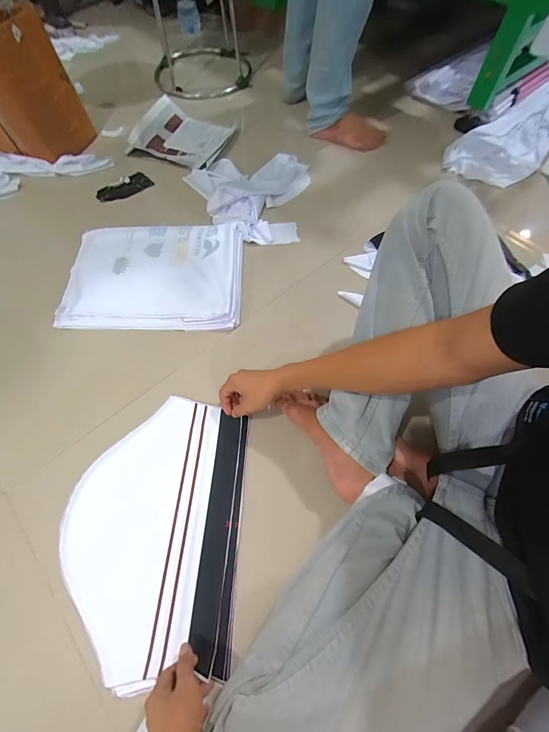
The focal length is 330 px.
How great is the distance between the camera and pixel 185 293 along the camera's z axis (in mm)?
716

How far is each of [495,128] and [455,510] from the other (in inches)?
50.49

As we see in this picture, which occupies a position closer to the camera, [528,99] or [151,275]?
[151,275]

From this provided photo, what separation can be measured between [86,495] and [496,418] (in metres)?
0.636

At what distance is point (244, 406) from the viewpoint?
0.547 meters

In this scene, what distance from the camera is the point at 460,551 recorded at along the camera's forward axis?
382 mm

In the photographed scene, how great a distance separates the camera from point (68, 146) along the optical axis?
3.449 feet

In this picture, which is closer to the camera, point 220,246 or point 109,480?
point 109,480

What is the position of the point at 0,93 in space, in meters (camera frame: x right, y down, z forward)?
(-0.726, -0.724, 0.862)

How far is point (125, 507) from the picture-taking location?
21.56 inches

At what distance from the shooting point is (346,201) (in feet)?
2.895

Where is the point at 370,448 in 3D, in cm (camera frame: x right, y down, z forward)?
(13.9, 12.0, 47.2)

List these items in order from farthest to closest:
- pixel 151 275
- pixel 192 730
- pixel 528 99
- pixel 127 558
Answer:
pixel 528 99
pixel 151 275
pixel 127 558
pixel 192 730

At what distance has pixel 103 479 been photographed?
1.818ft

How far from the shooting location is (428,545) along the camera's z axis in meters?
0.397

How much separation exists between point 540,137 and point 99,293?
141.8 cm

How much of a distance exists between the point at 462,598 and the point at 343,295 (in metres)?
0.567

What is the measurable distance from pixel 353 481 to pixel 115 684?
0.421 metres

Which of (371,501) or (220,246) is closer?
(371,501)

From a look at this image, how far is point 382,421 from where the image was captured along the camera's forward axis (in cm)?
47.6

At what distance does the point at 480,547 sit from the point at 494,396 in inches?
7.62

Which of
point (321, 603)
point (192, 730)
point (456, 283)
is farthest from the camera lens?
point (456, 283)

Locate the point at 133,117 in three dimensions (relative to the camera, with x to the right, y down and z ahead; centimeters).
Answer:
(-53.1, -94.1, 123.0)
